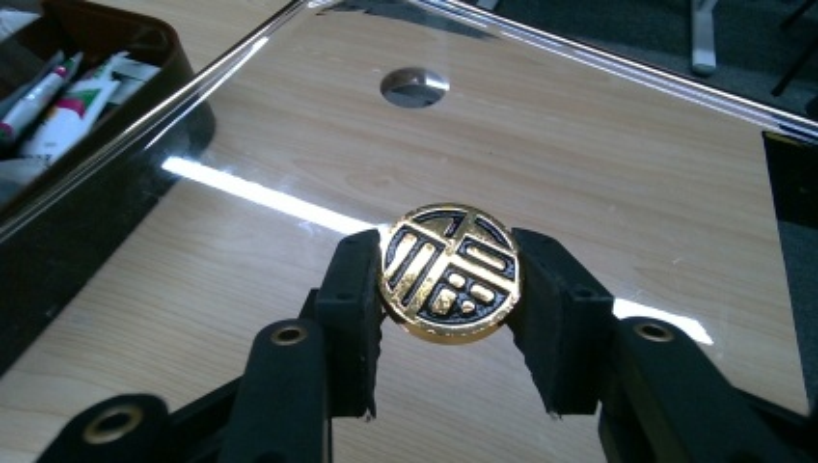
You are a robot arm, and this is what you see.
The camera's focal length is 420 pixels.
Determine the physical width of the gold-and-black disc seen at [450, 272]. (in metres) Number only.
0.029
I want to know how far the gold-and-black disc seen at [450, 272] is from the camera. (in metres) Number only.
0.090
